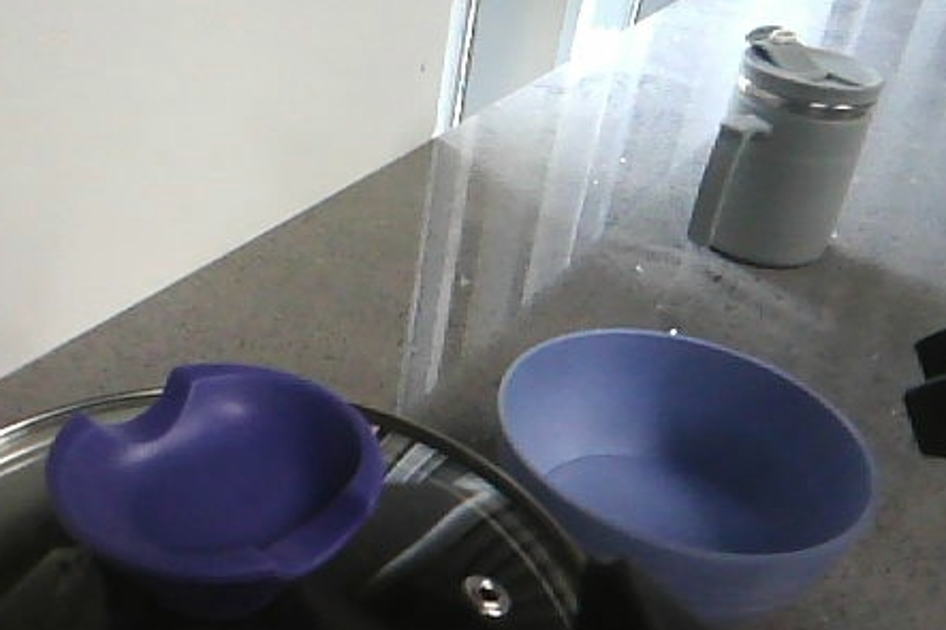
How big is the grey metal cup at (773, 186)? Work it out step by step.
True size ≈ 13.8 cm
Edges: (749, 261), (819, 50)
Apparent size = √((819 - 749)² + (261 - 50)²) = 222 px
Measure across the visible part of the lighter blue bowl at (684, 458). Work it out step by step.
True size ≈ 14.3 cm
Edges: (513, 365), (843, 550)
Apparent size = √((843 - 513)² + (550 - 365)²) = 378 px
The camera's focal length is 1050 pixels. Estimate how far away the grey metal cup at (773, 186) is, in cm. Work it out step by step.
Depth = focal length · true size / apparent size = 1050 · 13.8 / 222 = 65.3 cm
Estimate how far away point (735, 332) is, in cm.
62.2
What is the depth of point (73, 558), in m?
0.108
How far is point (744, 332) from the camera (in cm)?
62.2
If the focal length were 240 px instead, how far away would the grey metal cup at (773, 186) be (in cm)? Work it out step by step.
Depth = focal length · true size / apparent size = 240 · 13.8 / 222 = 14.9 cm
